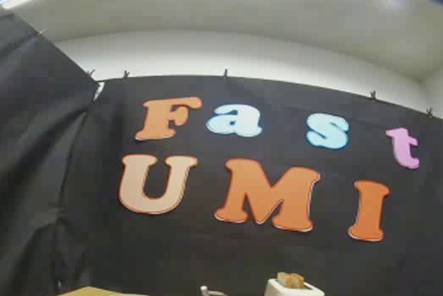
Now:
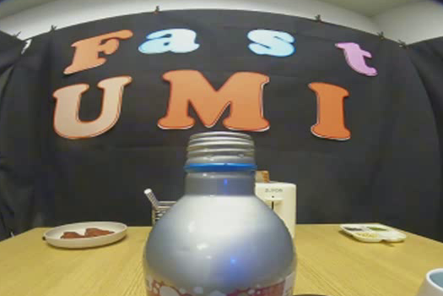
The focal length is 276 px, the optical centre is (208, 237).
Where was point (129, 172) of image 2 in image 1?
[182, 253]
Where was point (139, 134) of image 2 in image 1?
[197, 220]
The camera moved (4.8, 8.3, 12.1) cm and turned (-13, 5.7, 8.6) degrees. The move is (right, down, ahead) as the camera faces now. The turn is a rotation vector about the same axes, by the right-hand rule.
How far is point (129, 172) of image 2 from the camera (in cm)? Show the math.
Same point in image 1: (182, 253)
Lens distortion: too large to triangulate
Estimated depth ≈ 73.0 cm
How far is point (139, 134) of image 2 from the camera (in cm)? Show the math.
Same point in image 1: (197, 220)
Lens distortion: too large to triangulate
Estimated depth ≈ 69.9 cm
